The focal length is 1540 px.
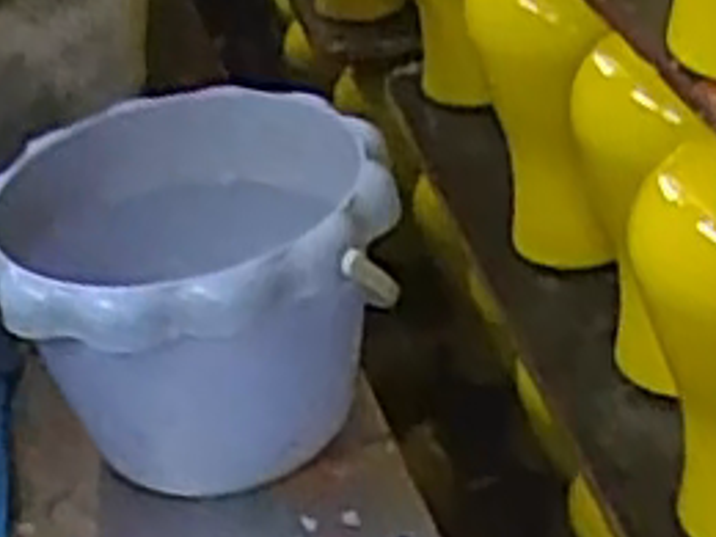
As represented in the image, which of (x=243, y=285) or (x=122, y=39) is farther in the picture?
(x=122, y=39)

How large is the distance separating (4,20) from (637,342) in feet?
1.099

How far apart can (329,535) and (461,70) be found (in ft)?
1.812

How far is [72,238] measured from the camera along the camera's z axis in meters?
0.625

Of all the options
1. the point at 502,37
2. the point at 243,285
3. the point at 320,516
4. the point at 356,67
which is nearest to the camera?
the point at 243,285

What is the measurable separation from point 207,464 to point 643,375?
9.07 inches

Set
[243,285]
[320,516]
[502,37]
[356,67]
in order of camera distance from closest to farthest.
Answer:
[243,285]
[320,516]
[502,37]
[356,67]

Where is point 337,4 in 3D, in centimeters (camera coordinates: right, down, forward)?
(-1.8, -22.6, 132.0)

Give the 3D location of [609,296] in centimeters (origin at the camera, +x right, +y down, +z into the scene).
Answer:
(13.4, 1.5, 82.4)

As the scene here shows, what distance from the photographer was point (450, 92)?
1118 mm

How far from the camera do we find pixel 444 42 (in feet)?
3.551

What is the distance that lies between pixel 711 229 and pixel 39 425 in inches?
11.07

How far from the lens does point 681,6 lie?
595 millimetres

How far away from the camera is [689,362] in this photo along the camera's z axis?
57.5cm

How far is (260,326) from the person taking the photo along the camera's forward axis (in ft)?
1.742

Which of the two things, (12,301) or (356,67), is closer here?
(12,301)

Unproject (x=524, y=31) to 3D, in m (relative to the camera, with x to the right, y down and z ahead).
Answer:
(0.082, -0.116, 0.757)

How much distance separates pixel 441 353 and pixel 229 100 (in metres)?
0.610

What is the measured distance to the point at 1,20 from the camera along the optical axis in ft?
2.414

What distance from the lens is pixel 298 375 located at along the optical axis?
56.5cm

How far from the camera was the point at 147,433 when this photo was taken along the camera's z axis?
1.915ft

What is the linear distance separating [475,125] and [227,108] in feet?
1.337
